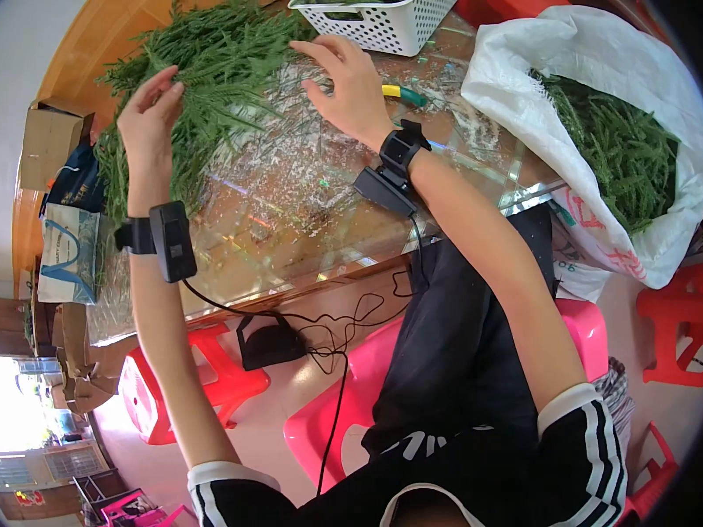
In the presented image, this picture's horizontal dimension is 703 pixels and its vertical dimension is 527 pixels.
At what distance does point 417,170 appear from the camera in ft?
0.808

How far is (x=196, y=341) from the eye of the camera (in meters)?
0.863

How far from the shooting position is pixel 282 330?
0.922 m

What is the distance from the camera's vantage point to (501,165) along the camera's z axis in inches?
10.36

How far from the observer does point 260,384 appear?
0.899 m

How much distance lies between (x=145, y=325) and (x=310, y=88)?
11.90 inches

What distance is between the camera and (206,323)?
0.967 meters

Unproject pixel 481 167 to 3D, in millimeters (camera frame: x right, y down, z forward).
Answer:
(156, -112, 277)

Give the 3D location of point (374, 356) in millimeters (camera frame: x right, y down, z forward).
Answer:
(48, 183, 512)

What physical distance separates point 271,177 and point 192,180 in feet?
0.627

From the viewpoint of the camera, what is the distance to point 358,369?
0.516 meters

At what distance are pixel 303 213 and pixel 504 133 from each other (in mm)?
284

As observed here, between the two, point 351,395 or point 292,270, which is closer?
point 292,270

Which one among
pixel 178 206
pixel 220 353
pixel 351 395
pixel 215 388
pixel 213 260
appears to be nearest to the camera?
pixel 178 206

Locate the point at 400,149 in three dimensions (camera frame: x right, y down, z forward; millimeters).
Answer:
(48, -107, 236)

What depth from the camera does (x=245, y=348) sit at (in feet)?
3.136

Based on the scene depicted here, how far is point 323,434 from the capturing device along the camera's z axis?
1.200 feet

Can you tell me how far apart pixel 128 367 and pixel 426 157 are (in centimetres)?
95.5

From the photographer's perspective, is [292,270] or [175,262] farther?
[292,270]

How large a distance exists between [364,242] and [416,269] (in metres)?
0.180

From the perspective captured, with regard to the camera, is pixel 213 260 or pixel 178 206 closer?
pixel 178 206

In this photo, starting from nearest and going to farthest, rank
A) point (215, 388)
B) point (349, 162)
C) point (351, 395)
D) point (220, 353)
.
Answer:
point (349, 162), point (351, 395), point (215, 388), point (220, 353)

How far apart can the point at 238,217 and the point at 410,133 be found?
28.1cm
